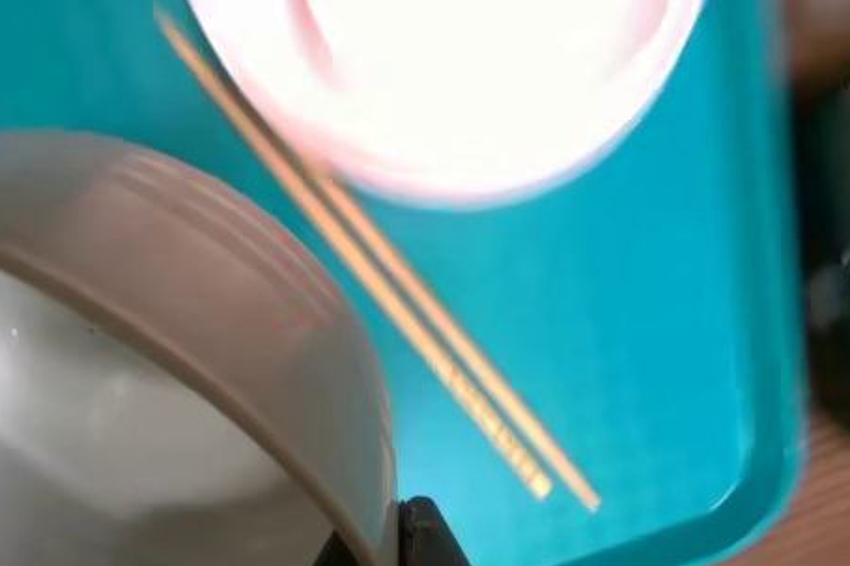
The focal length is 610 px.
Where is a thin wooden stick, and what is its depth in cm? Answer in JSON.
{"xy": [453, 378], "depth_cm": 25.4}
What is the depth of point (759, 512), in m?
0.28
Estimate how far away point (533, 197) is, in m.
0.24
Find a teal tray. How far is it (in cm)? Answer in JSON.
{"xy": [613, 284], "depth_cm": 25.7}
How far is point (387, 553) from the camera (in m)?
0.07
